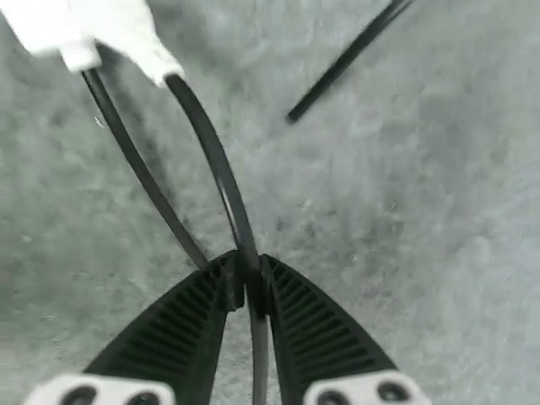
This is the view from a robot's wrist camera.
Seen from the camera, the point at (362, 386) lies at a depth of 7 cm.
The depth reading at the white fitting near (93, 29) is 13 cm.
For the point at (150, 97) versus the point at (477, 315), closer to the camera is the point at (150, 97).
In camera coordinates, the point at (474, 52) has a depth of 18 cm.
